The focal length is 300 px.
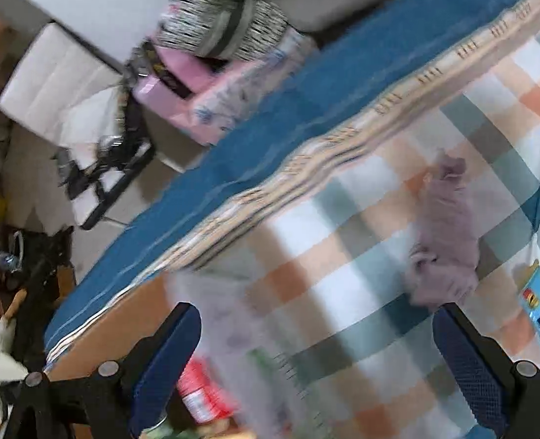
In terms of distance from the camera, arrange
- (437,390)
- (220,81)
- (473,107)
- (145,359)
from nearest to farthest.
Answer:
(145,359) → (437,390) → (473,107) → (220,81)

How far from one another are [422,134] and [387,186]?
5.4cm

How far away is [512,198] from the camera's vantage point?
0.177 m

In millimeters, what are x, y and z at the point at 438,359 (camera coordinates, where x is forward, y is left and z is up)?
(183, -121, -106)

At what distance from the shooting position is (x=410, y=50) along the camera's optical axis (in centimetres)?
23.0

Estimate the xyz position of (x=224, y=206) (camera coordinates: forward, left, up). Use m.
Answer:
(0.285, 0.043, 0.012)

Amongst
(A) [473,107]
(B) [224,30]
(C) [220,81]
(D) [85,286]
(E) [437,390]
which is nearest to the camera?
(E) [437,390]

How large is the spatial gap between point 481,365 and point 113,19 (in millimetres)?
1176

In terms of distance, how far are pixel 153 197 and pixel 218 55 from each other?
2.547 ft

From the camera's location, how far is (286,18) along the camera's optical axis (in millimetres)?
715

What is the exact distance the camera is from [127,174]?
0.842 m

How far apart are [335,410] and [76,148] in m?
1.059

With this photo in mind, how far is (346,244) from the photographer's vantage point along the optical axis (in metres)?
0.227

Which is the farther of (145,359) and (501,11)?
(501,11)

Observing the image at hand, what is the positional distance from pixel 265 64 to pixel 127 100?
43.9 cm

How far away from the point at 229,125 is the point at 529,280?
90.1 cm

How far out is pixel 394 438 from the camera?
0.593 feet

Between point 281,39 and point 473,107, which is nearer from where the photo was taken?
point 473,107

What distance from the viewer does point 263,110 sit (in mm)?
301

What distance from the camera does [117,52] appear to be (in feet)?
2.908

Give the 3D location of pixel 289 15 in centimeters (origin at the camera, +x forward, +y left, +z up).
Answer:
(70.5, -3.2, 56.5)

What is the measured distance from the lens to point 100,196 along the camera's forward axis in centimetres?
86.8

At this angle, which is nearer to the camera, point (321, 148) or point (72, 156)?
point (321, 148)
